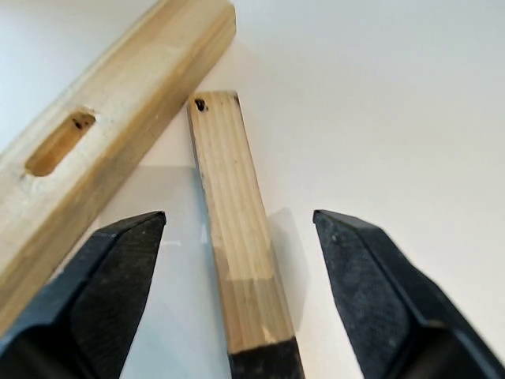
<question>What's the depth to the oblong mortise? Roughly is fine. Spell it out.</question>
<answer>Ten centimetres</answer>
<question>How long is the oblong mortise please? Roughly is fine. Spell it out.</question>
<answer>Three centimetres</answer>
